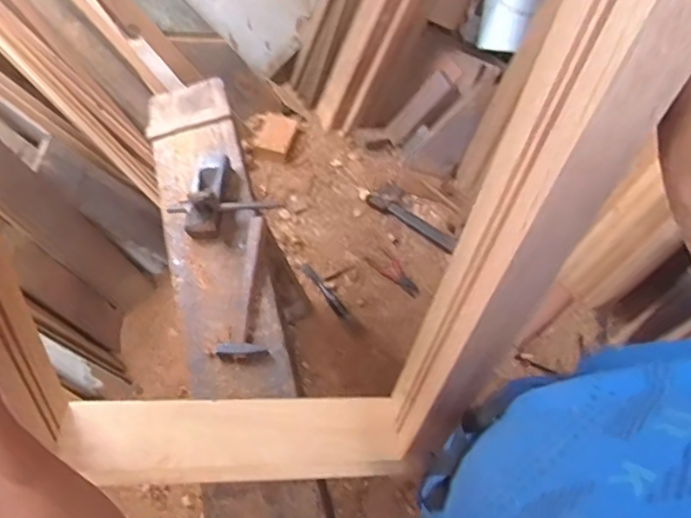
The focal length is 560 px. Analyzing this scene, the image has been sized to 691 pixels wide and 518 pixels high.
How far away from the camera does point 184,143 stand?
124.3cm

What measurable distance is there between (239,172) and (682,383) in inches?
39.42

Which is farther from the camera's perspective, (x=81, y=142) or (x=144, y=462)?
(x=81, y=142)

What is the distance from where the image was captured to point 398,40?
179.6 centimetres

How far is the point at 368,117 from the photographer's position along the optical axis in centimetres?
192.6

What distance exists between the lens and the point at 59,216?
135.9 cm

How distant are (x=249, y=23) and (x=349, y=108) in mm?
466

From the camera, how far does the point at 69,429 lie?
78.1 centimetres

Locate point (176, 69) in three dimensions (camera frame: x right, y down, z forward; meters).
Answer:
(-0.533, -0.599, 1.765)

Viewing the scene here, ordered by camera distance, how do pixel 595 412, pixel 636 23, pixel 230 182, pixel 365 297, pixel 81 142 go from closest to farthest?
pixel 636 23
pixel 595 412
pixel 230 182
pixel 81 142
pixel 365 297

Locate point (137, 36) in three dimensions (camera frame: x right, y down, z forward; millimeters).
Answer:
(-618, -665, 1668)

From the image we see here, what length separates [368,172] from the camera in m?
1.903

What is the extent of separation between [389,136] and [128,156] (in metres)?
0.854

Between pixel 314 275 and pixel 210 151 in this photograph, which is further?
pixel 314 275

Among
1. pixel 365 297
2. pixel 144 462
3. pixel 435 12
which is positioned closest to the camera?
pixel 144 462

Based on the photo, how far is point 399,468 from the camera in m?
0.827

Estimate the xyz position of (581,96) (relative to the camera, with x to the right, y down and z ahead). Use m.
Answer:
(0.169, -0.117, 0.401)

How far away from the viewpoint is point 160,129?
1289 millimetres

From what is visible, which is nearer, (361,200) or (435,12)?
(361,200)

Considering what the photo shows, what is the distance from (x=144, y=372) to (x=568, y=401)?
1289 mm

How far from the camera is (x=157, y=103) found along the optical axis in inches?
53.13

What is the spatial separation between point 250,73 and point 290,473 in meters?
1.501

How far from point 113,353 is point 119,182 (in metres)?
0.457
